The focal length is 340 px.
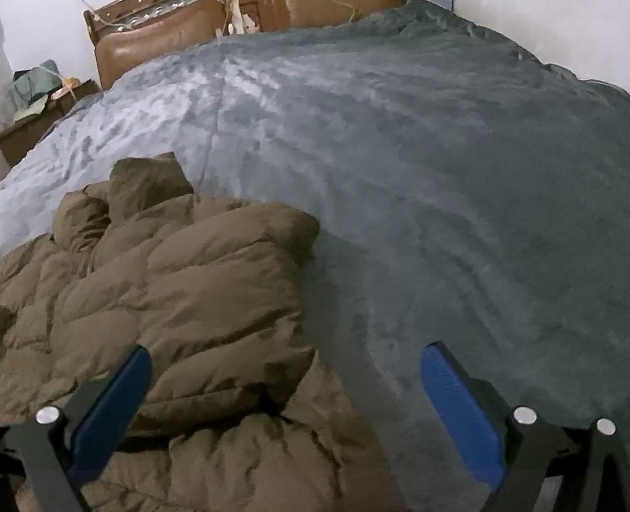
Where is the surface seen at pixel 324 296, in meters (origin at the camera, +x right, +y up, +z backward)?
(0.008, -0.033, -0.280)

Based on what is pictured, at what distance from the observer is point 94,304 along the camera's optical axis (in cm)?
23.2

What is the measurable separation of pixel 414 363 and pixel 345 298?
8.0cm

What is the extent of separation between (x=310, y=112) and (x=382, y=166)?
0.25 m

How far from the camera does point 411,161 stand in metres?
0.41

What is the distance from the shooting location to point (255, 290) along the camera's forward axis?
21.8 centimetres

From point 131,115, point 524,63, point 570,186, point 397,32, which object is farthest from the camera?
point 397,32

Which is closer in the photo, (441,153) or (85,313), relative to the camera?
(85,313)

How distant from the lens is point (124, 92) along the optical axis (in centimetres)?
107.2

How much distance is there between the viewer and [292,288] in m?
0.23

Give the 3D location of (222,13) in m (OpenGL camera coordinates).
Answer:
(-0.442, 1.239, -1.351)

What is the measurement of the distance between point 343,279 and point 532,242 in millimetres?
190

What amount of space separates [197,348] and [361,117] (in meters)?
0.47

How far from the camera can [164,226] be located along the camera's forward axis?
0.29 meters

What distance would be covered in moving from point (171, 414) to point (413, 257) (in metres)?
0.23

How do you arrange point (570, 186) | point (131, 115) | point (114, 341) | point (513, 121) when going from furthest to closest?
point (131, 115)
point (513, 121)
point (570, 186)
point (114, 341)

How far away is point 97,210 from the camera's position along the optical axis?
1.159ft

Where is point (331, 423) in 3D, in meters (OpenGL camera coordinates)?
(0.010, -0.090, -0.167)

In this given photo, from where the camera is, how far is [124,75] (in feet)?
4.01

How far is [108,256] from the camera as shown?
28.2 centimetres

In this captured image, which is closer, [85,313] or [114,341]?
[114,341]

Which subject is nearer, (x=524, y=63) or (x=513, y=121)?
(x=513, y=121)

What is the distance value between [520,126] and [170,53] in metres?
1.60
